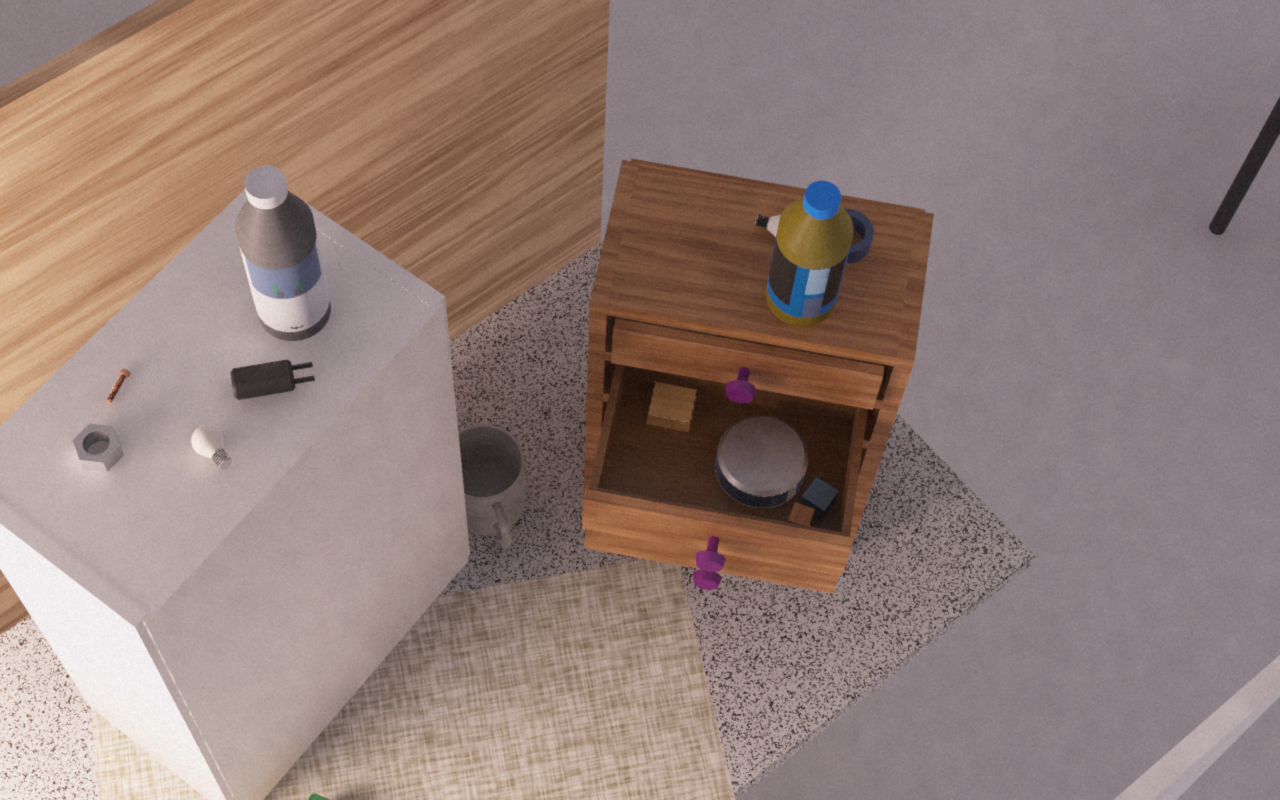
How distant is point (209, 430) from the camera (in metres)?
1.483

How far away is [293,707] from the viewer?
5.995ft

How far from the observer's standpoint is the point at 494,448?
205.8 cm

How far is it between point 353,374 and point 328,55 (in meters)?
0.490

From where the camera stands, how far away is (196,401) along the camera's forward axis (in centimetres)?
152.1

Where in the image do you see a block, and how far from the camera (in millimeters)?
[801,514], 1766 millimeters

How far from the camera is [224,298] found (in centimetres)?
156.6

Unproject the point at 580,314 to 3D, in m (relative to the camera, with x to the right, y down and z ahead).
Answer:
(-0.068, -0.098, 2.189)

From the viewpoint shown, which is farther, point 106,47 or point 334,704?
point 334,704

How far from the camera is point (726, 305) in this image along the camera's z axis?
67.13 inches

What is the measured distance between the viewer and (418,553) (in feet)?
6.179

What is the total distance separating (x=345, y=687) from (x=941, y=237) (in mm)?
1622

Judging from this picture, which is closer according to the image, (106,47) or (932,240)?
(106,47)

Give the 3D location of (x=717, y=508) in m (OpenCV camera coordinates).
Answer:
(0.073, 0.102, 1.788)

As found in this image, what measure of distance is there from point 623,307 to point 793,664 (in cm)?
49.9

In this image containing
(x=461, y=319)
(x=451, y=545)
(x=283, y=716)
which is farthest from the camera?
(x=461, y=319)

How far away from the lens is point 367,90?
198.8 centimetres

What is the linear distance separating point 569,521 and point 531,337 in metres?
0.234
